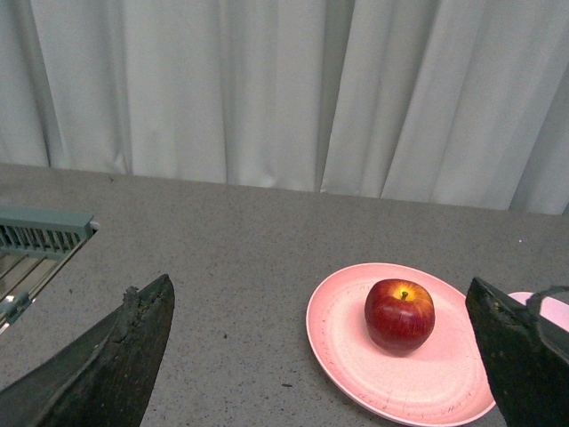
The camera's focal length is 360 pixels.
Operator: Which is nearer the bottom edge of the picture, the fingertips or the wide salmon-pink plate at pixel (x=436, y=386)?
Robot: the wide salmon-pink plate at pixel (x=436, y=386)
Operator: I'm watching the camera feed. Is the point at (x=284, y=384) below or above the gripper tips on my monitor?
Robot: below
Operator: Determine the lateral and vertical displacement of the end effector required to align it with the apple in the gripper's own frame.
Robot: right 11.6 centimetres / down 20.6 centimetres
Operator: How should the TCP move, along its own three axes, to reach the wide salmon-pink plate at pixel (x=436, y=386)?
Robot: right 15.3 centimetres / down 27.8 centimetres / forward 15.9 centimetres
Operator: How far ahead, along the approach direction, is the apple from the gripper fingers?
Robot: 20.4 centimetres
